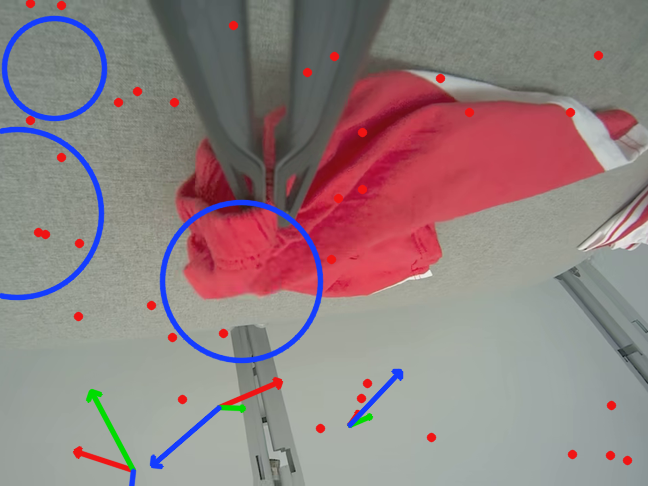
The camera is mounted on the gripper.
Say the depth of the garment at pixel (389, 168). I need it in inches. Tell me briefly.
Roughly 6.6 inches.
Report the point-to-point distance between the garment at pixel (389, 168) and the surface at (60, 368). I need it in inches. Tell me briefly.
That's roughly 24.8 inches.
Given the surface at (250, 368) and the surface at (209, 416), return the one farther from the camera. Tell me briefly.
The surface at (250, 368).
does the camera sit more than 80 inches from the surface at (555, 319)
no
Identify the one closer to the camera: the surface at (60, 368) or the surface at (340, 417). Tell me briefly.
It's the surface at (60, 368).
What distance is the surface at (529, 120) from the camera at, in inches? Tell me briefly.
Somewhere near 8.1 inches.
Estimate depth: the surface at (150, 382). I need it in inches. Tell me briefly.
I'd say 21.3 inches.
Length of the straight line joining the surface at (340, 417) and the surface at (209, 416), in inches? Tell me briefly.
approx 9.4 inches
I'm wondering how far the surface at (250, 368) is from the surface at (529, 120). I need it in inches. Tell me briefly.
My estimate is 23.0 inches.
